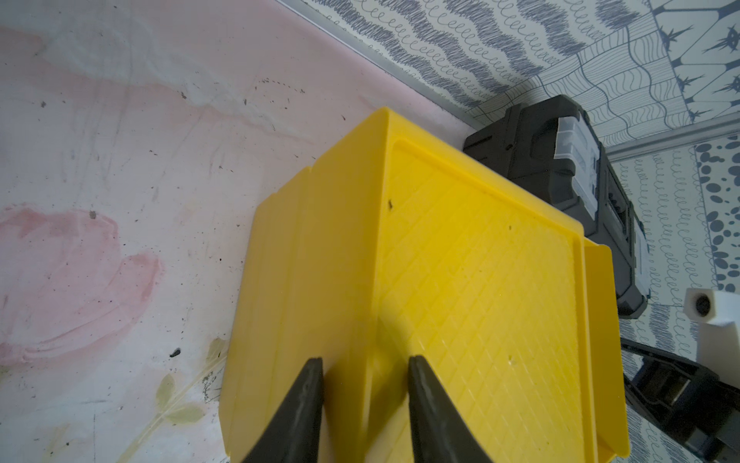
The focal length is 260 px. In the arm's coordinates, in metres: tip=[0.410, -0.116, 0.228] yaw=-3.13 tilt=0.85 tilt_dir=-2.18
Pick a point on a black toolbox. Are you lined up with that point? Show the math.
Black toolbox: pixel (561, 161)
Where the gripper would land if lowered vertically: (366, 373)
Offset right in the image ≈ 0.325 m
Offset up in the image ≈ 0.169 m
Image right, in the arm's axes = (cos(yaw), sin(yaw)) = (cos(-3.13), sin(-3.13)) = (-1.000, -0.012)
Image up, in the arm's axes = (-sin(yaw), cos(yaw)) = (0.012, -1.000)
Move = offset right × image right + offset up × image up = 0.325 × (-1.000, -0.012) + 0.169 × (0.012, -1.000) = (-0.323, -0.173) m
Target = tip + move = (0.410, -0.116) + (-0.323, -0.173) = (0.087, -0.289) m
Length of the move = √((-0.323)² + (-0.173)²) = 0.366 m
Lined up (within 0.02 m)? 0.366 ≥ 0.02, so no
